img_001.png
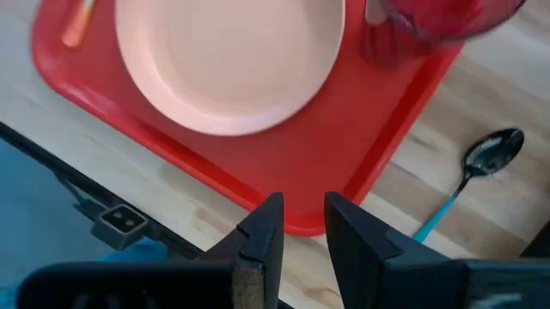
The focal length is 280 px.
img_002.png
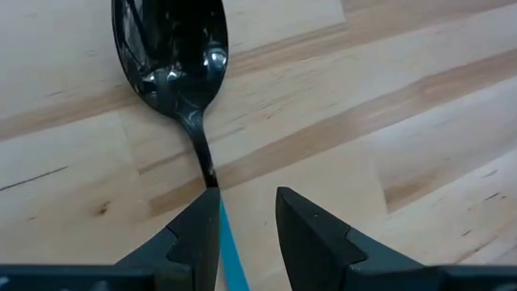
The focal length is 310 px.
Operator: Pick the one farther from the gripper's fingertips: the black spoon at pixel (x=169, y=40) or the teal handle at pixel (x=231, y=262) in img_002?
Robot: black spoon
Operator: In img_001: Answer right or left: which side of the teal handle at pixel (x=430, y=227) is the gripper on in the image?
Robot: left
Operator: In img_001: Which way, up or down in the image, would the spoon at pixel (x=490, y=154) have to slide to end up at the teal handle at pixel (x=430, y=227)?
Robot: down
